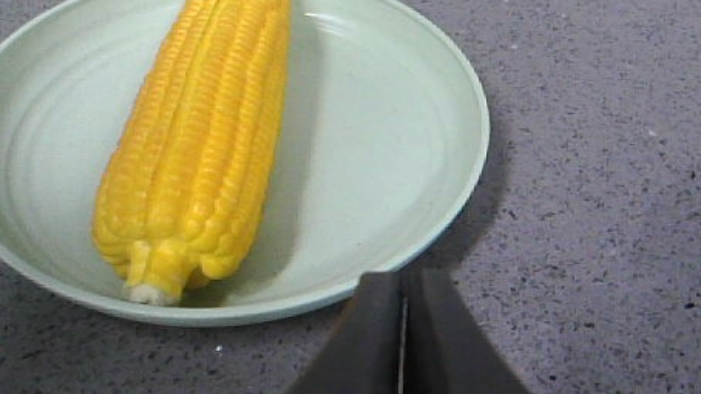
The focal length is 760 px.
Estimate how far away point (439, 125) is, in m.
0.298
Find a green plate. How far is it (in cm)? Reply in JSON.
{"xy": [385, 133], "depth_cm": 29.7}
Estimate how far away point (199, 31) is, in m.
0.280
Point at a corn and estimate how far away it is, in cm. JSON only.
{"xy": [182, 187], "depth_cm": 22.9}
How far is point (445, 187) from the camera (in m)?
0.264
